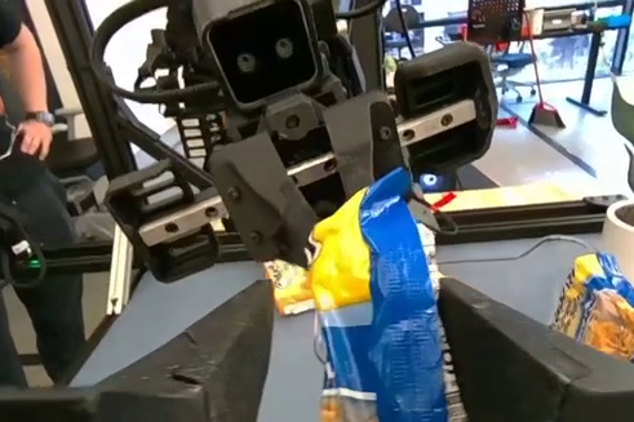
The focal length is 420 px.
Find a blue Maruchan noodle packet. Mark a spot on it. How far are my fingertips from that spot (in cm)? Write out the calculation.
Where the fingertips would meet: pixel (365, 301), depth ≈ 10.9 cm
Blue Maruchan noodle packet: pixel (384, 407), depth ≈ 9.8 cm
Forward = object depth - fingertip depth = 9.8 - 10.9 = -1.1 cm
Right of the fingertips ≈ 0.3 cm
Down from the fingertips ≈ 2.3 cm
Distance = √(forward² + right² + down²) = √((-1.1)² + 0.3² + 2.3²) = 2.6 cm
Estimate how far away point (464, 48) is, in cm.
18.3
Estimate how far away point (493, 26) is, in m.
3.403
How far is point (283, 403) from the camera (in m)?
0.399
